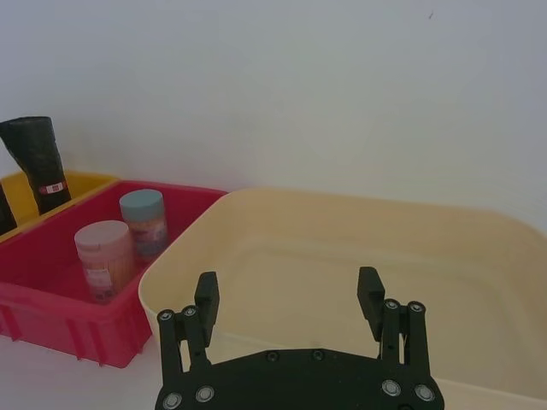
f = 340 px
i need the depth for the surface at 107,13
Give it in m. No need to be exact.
about 0.41 meters
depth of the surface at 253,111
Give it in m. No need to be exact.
about 0.41 meters
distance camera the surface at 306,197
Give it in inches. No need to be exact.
about 16 inches
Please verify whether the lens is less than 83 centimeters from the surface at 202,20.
yep
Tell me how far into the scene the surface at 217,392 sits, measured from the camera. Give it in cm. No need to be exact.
about 10 centimeters
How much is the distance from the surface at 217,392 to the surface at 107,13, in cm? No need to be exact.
about 46 centimeters
